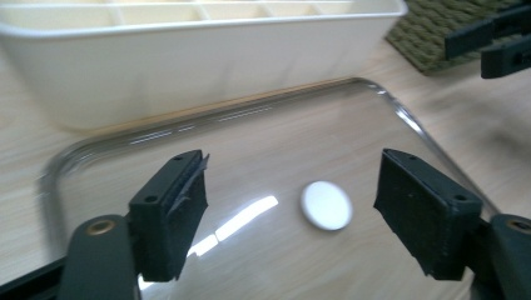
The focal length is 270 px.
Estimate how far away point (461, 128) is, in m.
0.29
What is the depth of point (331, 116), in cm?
24.5
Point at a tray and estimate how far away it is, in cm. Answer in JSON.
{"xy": [288, 140], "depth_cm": 21.6}
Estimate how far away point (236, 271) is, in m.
0.15
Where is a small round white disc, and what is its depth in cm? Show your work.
Location: (324, 200)
Edges: (307, 186), (346, 225)
Size in pixels = sqrt((346 - 307)**2 + (225 - 186)**2) = 55 px
True size ~ 3.6 cm
Depth = focal length * true size / size in pixels = 270 * 3.6 / 55 = 17.7 cm
